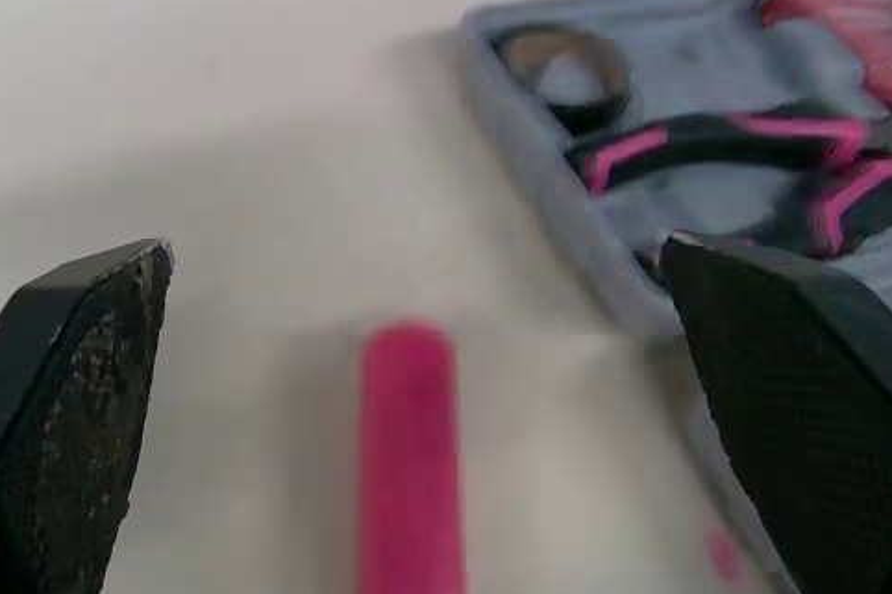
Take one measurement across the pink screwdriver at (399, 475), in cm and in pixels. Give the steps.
Real span ≈ 2.0 cm
Edge pixels: (358, 475), (459, 475)
Span in pixels = 459 − 358 = 101 px
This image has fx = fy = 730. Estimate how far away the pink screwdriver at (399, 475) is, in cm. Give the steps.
Depth = focal length × real span / span in pixels = 730 × 2.0 / 101 = 14.5 cm
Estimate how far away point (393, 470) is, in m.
0.138
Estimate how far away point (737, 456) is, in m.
0.084
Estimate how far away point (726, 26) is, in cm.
24.9
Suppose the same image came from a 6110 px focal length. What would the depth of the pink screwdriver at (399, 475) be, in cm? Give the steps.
Depth = focal length × real span / span in pixels = 6110 × 2.0 / 101 = 121.0 cm
